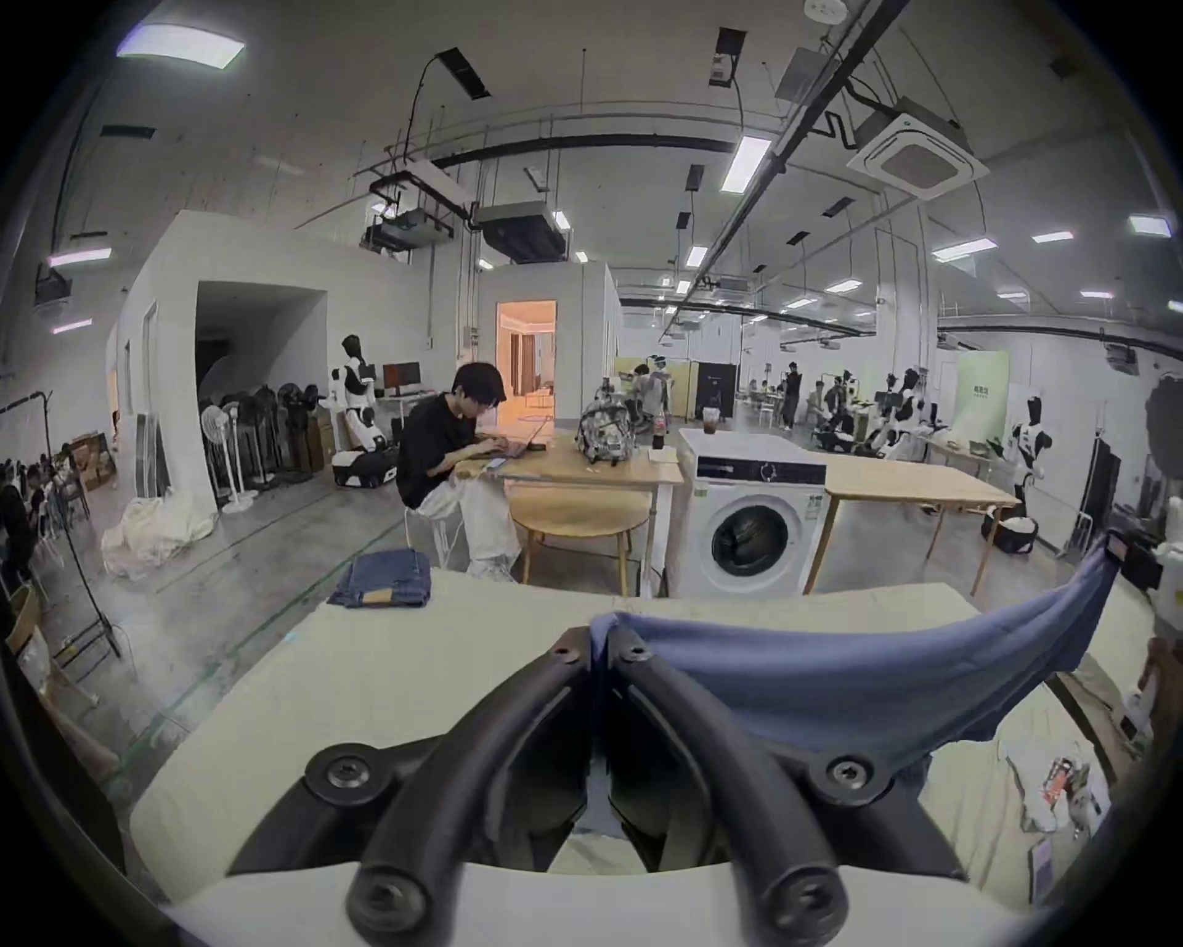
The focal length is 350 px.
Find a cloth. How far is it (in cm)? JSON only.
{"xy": [392, 577], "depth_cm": 81.2}
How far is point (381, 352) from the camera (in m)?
4.49
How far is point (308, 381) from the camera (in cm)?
357.5
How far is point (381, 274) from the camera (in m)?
4.22
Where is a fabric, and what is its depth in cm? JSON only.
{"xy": [482, 504], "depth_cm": 145.8}
